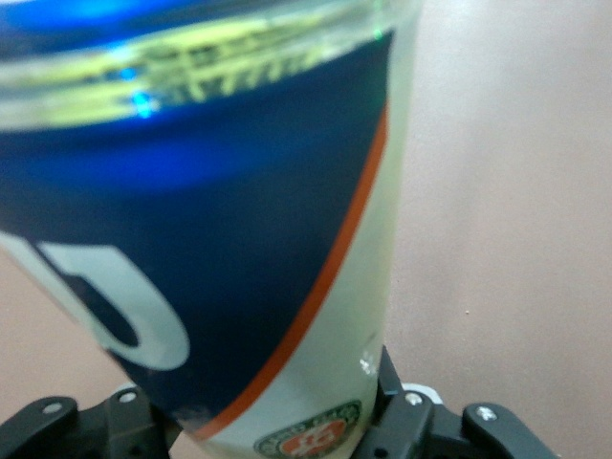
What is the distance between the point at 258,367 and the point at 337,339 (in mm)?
16

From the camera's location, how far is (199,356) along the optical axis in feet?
0.202

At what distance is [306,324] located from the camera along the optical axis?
2.56 inches

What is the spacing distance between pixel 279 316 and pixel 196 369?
1.7cm

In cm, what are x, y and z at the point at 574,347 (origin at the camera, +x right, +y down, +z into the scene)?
(15.9, 6.8, 22.0)

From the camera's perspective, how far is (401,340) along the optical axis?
0.751 ft

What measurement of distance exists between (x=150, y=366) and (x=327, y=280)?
0.109ft

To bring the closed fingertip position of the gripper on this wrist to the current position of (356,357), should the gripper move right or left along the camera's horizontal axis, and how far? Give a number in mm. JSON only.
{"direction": "right", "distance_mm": 20}

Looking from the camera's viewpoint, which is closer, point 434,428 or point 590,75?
point 434,428

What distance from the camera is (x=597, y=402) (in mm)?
199

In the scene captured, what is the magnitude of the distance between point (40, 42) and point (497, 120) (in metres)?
0.407

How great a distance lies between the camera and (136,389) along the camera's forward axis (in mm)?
116

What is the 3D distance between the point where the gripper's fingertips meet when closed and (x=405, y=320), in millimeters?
104

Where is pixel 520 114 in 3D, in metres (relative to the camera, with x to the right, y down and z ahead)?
(0.229, -0.129, 0.398)

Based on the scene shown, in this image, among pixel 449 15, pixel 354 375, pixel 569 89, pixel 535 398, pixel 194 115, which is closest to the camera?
pixel 194 115

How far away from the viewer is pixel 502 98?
0.422m

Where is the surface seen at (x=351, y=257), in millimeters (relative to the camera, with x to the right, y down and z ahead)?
(8, 4, 68)

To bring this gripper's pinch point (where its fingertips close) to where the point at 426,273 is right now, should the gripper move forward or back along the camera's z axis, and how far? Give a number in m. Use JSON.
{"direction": "forward", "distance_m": 0.098}

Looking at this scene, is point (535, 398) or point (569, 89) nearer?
point (535, 398)

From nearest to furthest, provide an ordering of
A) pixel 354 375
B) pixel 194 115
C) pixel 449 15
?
pixel 194 115 → pixel 354 375 → pixel 449 15

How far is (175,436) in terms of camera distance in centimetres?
12.7

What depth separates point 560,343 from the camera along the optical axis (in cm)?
22.2

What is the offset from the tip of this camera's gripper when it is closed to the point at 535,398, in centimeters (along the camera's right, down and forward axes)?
(13.4, 2.8, 3.7)

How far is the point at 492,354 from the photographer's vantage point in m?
0.220

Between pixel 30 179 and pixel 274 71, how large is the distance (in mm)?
42

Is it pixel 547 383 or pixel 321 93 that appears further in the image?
pixel 547 383

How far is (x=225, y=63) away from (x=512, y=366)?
22.7 centimetres
